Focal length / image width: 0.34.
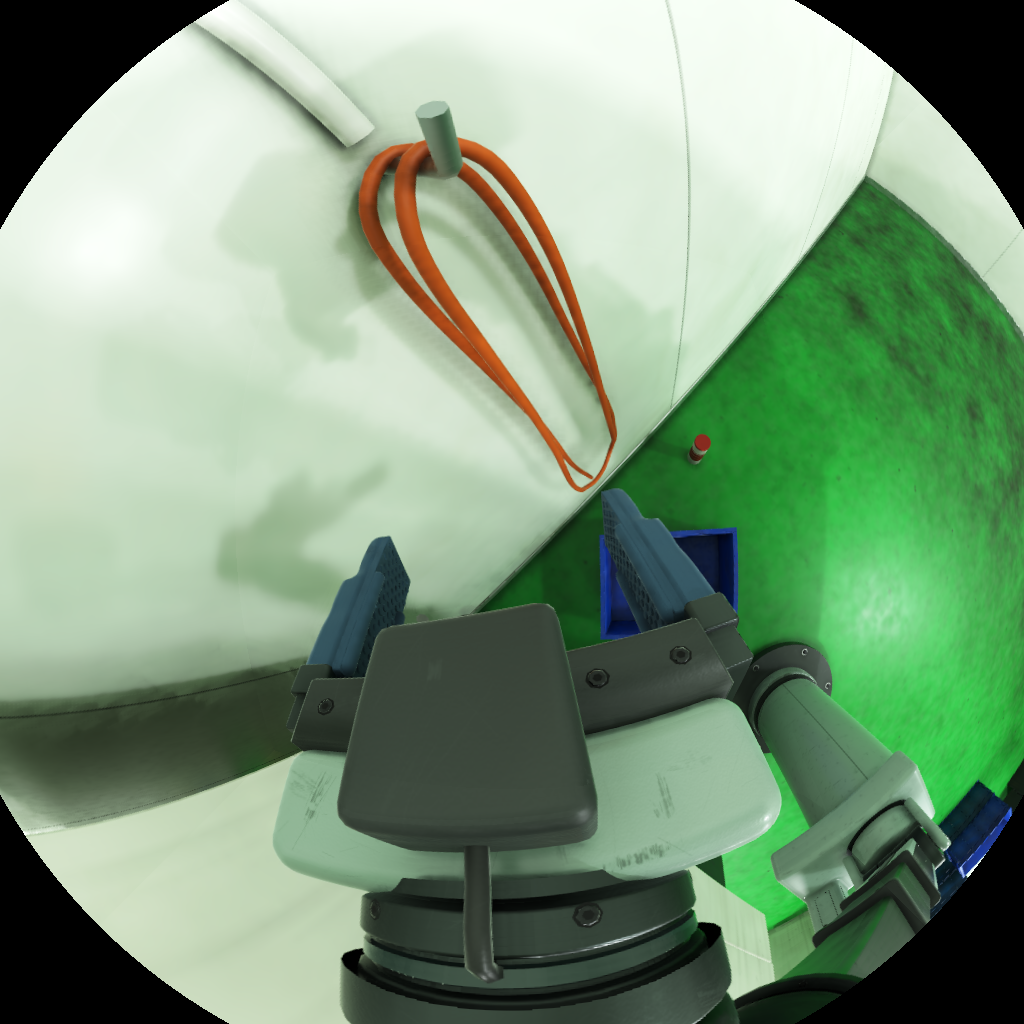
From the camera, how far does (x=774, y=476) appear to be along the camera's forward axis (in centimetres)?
108.2

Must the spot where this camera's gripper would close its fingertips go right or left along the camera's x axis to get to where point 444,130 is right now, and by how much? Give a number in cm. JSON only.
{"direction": "left", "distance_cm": 2.2}

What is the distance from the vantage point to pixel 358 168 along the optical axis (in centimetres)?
13.5

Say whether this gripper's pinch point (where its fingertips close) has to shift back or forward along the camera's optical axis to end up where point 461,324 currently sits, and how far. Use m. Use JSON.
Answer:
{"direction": "forward", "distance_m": 0.071}

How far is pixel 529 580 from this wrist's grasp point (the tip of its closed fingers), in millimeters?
1267

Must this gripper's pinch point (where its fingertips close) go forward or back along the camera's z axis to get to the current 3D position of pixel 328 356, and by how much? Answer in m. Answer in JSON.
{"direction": "forward", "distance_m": 0.086}

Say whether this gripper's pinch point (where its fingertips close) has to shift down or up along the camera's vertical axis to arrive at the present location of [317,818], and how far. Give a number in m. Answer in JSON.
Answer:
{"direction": "down", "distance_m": 0.044}

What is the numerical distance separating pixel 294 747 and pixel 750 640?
2.055 meters

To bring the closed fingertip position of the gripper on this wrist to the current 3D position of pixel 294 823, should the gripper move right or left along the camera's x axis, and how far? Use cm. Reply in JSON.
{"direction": "left", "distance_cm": 3.5}

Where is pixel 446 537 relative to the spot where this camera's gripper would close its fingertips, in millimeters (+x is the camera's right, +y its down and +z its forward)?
(-123, 38, 526)

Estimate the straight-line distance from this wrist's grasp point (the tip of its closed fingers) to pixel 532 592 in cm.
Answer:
127.0

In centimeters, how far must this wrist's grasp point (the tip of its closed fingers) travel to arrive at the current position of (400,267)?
19.6

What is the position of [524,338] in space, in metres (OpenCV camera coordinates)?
(0.015, -0.213, 0.397)

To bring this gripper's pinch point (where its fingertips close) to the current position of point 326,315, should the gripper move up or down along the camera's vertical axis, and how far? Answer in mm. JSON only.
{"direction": "up", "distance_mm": 162}

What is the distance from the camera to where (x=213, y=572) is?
0.295 m

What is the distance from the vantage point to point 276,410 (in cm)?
24.2

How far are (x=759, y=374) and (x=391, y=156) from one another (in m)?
1.515

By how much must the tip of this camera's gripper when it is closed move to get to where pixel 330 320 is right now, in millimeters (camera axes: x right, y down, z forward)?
(-135, -161, 62)

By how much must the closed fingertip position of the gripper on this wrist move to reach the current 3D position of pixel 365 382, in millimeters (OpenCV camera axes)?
(-130, -132, 135)

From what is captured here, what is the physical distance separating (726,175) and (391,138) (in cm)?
58.2
